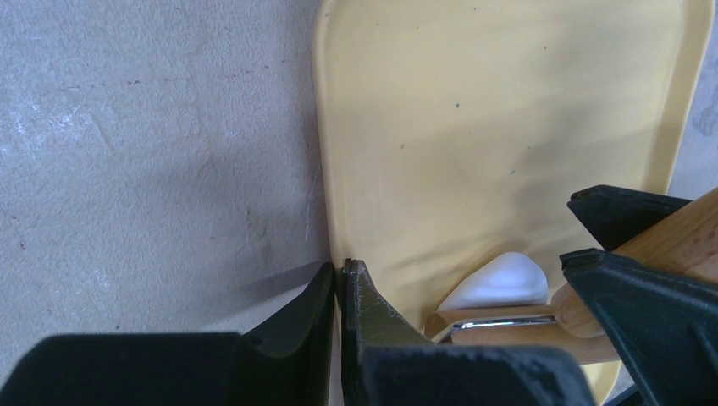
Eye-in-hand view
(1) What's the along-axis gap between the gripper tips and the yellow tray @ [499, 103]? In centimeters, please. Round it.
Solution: About 6 cm.
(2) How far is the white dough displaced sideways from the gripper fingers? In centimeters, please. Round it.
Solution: 8 cm to the right.
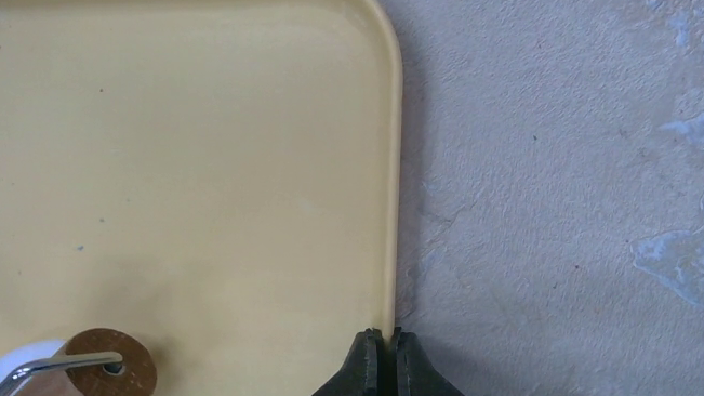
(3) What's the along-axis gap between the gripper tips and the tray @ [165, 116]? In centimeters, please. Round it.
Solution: About 6 cm.
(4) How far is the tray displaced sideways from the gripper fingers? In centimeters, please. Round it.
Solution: 8 cm to the left.
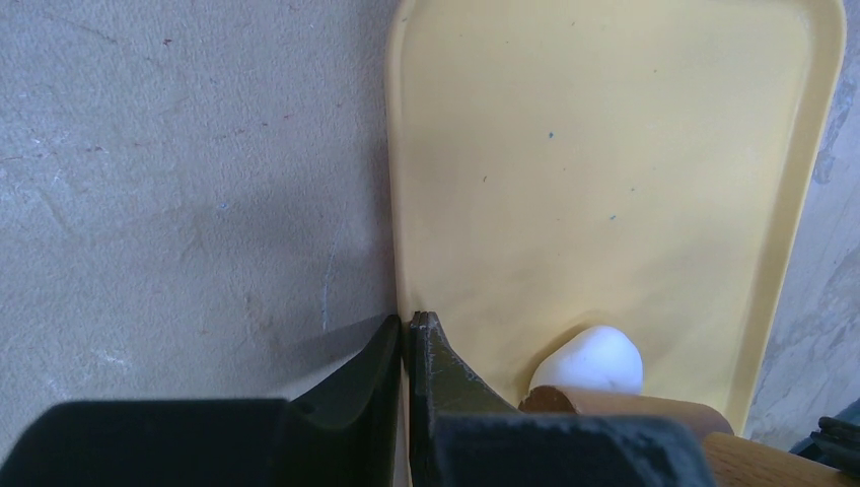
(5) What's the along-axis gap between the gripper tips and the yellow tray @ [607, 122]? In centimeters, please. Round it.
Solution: About 6 cm.
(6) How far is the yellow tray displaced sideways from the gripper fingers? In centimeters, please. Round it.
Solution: 7 cm to the right.
